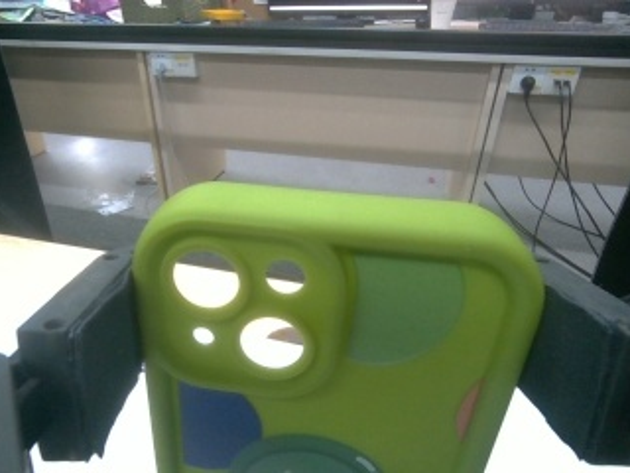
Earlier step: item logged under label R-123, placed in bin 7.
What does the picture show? A gripper's dark jaws are on either side of a green phone case with camera cutouts, with a desk, power sockets and cables behind it.
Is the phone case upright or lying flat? Upright
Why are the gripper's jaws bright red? The gripper's jaws aren't red; they are dark grey or black.
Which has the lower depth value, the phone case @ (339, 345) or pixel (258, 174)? The phone case @ (339, 345).
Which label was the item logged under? The item was logged under label R-123.
